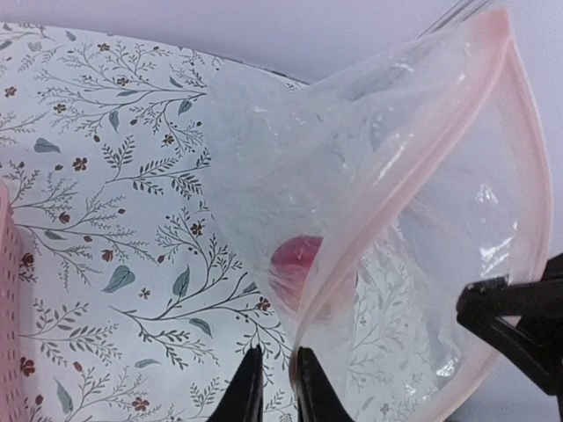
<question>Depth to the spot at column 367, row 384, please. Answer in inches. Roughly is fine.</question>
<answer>Estimated at 13 in.</answer>
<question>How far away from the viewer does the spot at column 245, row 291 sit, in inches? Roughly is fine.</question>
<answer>It's about 12 in away.</answer>
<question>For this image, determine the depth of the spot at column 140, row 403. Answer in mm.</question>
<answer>Roughly 202 mm from the viewpoint.</answer>
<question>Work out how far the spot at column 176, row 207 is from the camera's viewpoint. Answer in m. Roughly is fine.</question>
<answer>Roughly 0.30 m.</answer>
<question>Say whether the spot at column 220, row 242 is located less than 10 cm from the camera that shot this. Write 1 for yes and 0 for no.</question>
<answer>0</answer>
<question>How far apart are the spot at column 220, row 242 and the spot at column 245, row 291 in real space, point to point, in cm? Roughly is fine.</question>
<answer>About 6 cm, straight-line.</answer>
